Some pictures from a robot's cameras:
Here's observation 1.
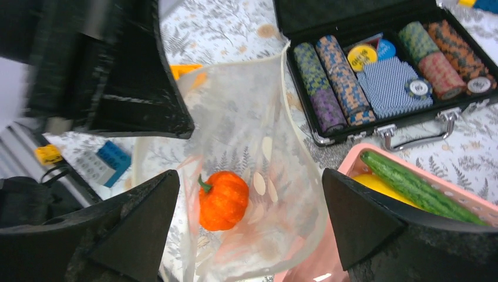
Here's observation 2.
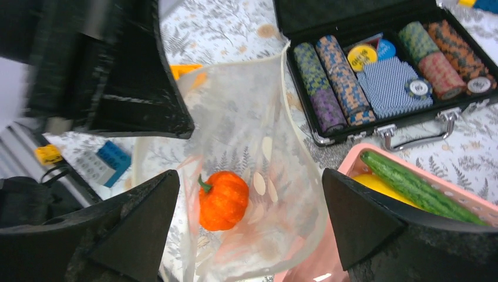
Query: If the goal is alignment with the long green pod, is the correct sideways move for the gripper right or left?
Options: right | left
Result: right
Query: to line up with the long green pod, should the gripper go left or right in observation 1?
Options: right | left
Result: right
